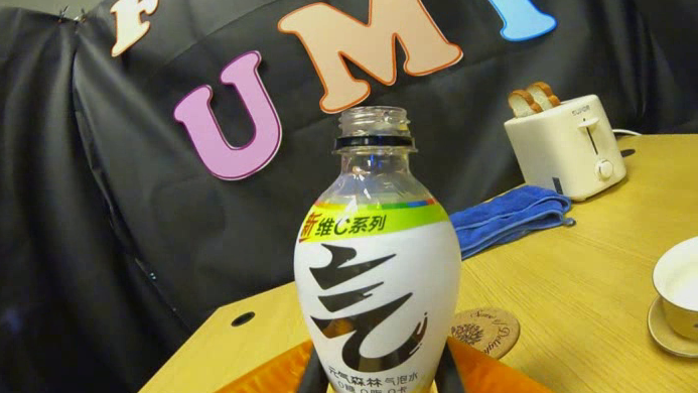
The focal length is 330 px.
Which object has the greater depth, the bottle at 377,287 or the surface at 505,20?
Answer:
surface at 505,20
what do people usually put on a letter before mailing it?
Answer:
a postage stamp
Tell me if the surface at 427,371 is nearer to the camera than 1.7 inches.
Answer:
no
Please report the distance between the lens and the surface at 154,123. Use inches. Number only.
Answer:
27.8
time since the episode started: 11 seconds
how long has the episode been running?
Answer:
11 seconds
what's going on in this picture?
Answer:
an open plastic drink bottle is right in front of the gripper at a wooden table, with a toaster holding bread, a blue cloth and a white cup around it, and big colourful letters on a black curtain behind.
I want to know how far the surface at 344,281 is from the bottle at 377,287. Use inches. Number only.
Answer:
0.4
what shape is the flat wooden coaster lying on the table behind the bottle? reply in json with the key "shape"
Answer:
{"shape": "round"}
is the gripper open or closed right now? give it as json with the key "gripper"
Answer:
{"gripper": "open"}
